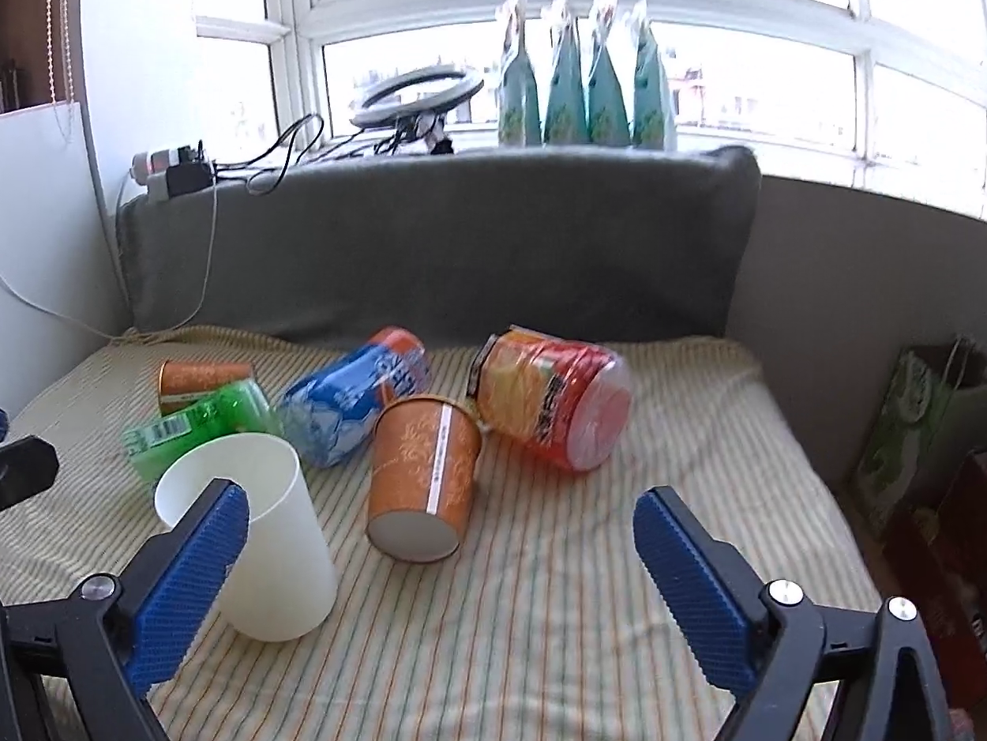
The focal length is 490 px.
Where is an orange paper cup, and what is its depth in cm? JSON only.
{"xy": [426, 484], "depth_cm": 25.5}
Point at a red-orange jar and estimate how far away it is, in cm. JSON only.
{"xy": [552, 400], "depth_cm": 29.4}
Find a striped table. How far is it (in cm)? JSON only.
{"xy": [552, 681], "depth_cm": 19.0}
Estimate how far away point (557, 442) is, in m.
0.30
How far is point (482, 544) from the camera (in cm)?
27.7
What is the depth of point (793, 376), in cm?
47.9
